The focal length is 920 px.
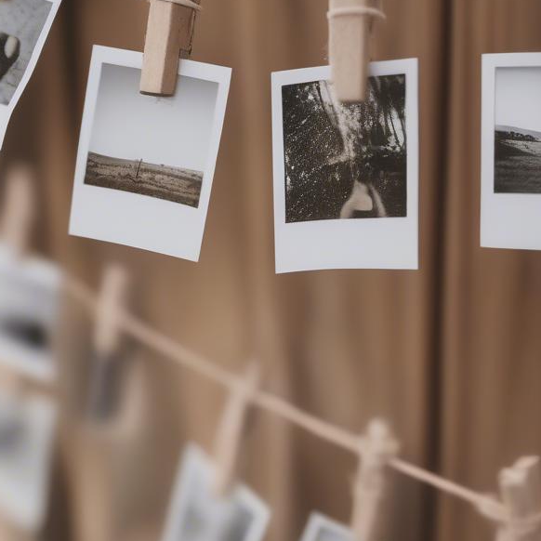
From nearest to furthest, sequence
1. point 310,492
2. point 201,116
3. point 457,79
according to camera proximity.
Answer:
point 201,116 → point 457,79 → point 310,492

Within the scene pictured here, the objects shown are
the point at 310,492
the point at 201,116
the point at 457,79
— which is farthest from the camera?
the point at 310,492

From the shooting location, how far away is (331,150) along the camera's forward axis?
601 mm

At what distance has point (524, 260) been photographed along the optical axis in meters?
0.74

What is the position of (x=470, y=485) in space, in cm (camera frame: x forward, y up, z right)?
(79, -18, 17)

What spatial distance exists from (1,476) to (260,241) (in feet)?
1.44

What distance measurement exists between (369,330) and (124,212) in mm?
279

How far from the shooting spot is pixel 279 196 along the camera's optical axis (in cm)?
62

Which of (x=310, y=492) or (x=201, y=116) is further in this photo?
(x=310, y=492)

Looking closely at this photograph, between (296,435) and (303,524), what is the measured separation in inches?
3.5

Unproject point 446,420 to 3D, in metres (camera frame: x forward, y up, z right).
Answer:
(0.80, -0.13, 0.15)

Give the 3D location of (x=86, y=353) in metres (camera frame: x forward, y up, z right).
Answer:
(0.97, -0.09, -0.19)

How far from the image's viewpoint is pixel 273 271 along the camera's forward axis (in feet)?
2.72

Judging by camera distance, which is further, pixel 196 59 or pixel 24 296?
pixel 24 296

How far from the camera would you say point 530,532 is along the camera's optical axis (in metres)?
0.62

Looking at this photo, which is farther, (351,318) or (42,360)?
(42,360)

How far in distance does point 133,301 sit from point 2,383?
22 cm

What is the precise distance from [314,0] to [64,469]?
1.87 feet

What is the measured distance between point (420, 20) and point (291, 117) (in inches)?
7.1

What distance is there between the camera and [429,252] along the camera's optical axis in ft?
2.49

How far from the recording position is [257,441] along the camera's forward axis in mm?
884

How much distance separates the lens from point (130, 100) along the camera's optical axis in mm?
616

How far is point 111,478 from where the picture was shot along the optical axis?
98 centimetres
